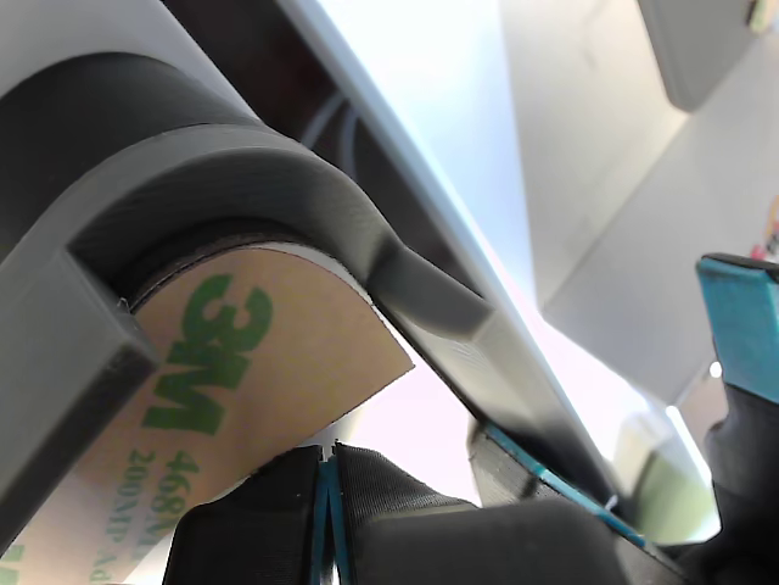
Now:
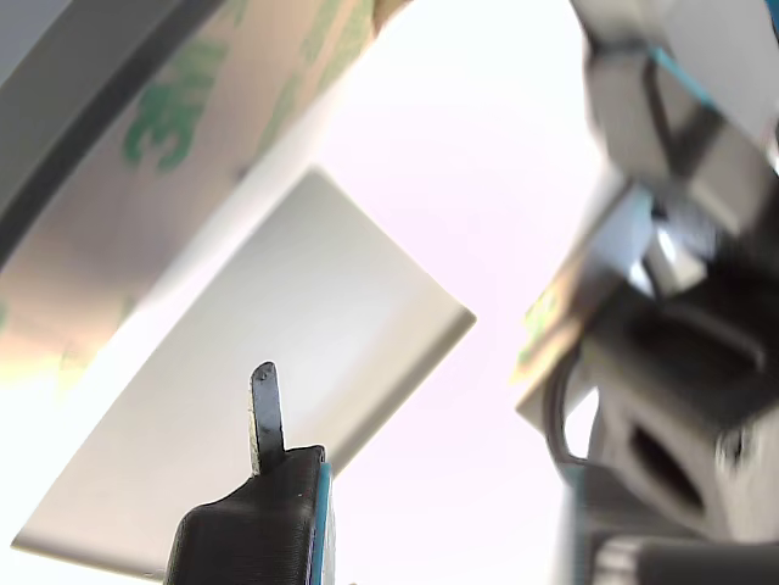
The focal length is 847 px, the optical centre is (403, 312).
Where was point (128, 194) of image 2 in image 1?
out of view
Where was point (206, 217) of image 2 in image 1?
out of view
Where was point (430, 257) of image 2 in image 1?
out of view
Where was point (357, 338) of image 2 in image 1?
out of view
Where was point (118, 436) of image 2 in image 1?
out of view
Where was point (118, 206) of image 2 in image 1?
out of view
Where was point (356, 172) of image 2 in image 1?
out of view
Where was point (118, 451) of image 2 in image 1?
out of view
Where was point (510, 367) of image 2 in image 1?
out of view
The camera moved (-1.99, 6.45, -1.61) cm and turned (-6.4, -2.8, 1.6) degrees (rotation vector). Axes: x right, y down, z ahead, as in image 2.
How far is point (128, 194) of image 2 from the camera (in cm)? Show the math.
In image 1: out of view, so can't triangulate
Estimated depth: about 12.4 cm
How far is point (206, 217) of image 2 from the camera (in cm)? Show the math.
In image 1: out of view, so can't triangulate
Estimated depth: about 13.7 cm
